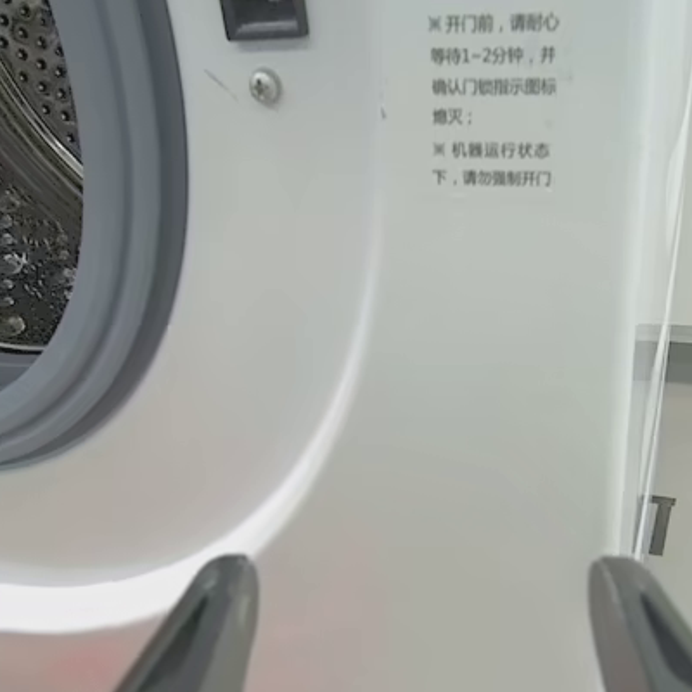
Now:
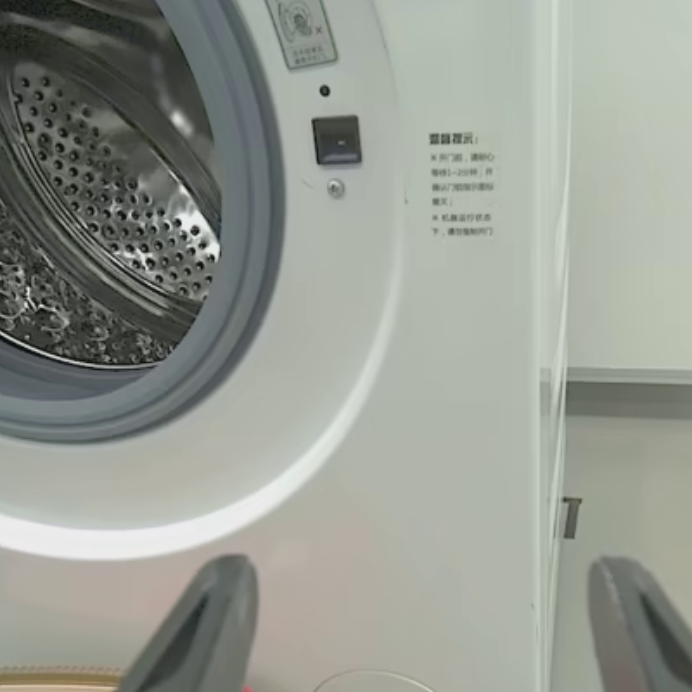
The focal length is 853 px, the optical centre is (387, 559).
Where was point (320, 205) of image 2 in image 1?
[242, 118]
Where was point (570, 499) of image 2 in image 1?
[660, 498]
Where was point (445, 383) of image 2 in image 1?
[459, 437]
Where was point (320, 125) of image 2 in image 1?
out of view
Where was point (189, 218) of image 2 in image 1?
hidden
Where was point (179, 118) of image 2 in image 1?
out of view
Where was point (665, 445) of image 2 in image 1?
out of view
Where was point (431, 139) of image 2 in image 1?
out of view
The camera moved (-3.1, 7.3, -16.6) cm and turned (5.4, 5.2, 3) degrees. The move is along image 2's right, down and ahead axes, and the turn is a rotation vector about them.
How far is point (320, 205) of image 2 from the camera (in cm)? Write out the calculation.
Match in image 1: (242, 118)
Lens distortion: small
Corrected for the turn = (242, 118) rotated by (-5.4, -5.2, -3) degrees = (148, 218)
Shift in x = 148 - 320 = -172 px
Pixels from centre = 148 - 387 = -239 px
Depth = (focal length × move right - pixels from centre × move ahead) / shift = (853 × (-3.1) - (-239) × (-16.6)) / (-172) = (-2644.3 - 3967.4) / (-172) = -6611.7 / (-172) = 38.4 cm
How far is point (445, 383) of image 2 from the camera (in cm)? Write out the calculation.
Match in image 1: (459, 437)
Lens distortion: small
Corrected for the turn = (459, 437) rotated by (-5.4, -5.2, -3) degrees = (377, 517)
Shift in y = 517 - 383 = 134 px
Pixels from centre = 517 - 559 = -42 px
Depth = (focal length × move down - pixels from centre × move ahead) / shift = (853 × 7.3 - (-42) × (-16.6)) / 134 = (6226.9 - 697.2) / 134 = 5529.7 / 134 = 41.3 cm
